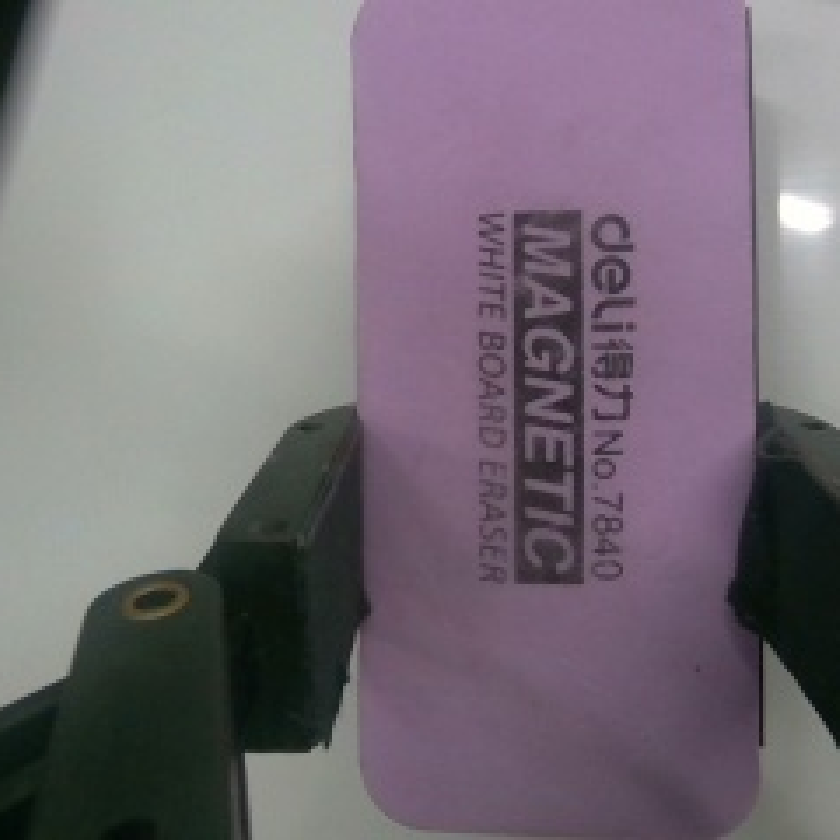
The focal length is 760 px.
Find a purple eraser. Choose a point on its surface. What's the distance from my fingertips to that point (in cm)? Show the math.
Where the fingertips would meet: at (545, 463), depth ≈ 11.2 cm
Purple eraser: at (561, 694), depth ≈ 9.4 cm
Ahead = object depth - fingertip depth = 9.4 - 11.2 = -1.8 cm
Right of the fingertips ≈ 0.1 cm
Down from the fingertips ≈ 2.8 cm
Total distance = sqrt(ahead^2 + right^2 + down^2) = sqrt((-1.8)^2 + 0.1^2 + 2.8^2) = 3.3 cm
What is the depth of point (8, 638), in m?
0.19
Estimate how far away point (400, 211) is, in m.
0.09
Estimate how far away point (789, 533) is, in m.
0.08
